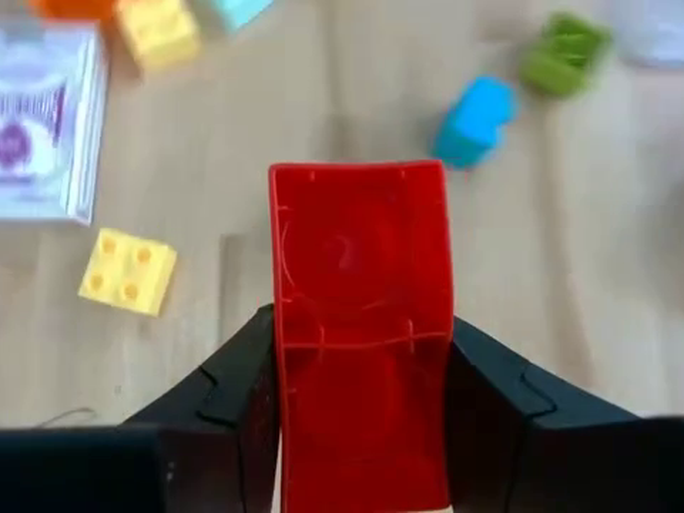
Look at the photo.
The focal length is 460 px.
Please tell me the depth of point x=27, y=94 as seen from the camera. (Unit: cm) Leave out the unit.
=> 20.8
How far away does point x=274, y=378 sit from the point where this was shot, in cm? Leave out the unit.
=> 8.2
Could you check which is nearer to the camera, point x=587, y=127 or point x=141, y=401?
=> point x=141, y=401
